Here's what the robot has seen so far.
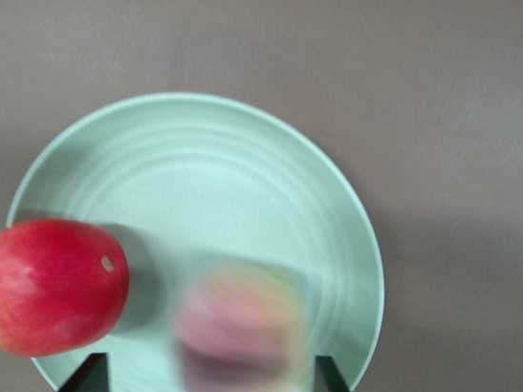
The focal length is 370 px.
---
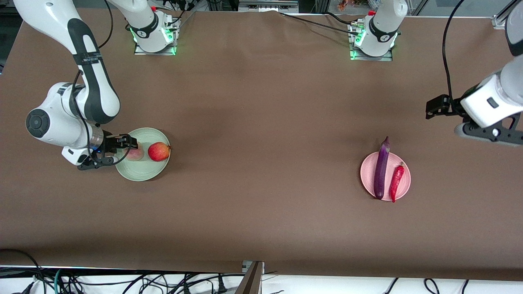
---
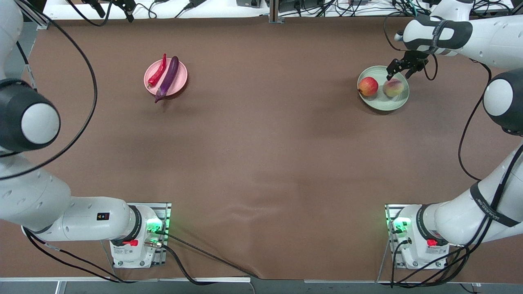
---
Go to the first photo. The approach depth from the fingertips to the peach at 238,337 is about 6.0 centimeters.
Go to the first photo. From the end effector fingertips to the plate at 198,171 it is 11.0 centimeters.
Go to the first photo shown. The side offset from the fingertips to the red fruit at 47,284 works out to 7.6 centimeters to the left.
